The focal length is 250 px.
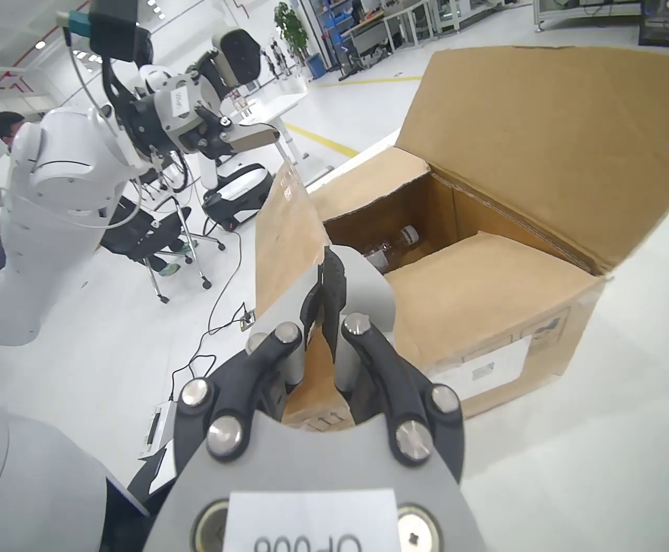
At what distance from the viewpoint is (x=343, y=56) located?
184.45 inches

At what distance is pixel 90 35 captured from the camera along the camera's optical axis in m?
0.162

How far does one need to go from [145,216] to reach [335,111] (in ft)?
9.534

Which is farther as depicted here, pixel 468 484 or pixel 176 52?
pixel 176 52

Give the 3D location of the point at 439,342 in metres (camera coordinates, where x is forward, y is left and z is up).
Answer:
(0.160, -0.076, -0.047)

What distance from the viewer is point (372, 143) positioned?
7.307ft

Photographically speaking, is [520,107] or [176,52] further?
[176,52]

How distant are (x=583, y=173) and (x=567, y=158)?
0.016m

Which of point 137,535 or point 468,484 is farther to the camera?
point 137,535

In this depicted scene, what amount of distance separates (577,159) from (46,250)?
533 mm

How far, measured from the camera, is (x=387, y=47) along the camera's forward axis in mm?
4471

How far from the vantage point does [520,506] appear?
0.187 m

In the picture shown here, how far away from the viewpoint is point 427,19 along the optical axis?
370.9 cm

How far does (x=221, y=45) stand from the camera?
0.253 m

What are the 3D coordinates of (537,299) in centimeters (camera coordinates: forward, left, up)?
(15.0, -13.6, -1.8)

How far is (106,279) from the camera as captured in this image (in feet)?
9.993

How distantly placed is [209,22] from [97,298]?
5.936 meters

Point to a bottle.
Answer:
(400, 238)
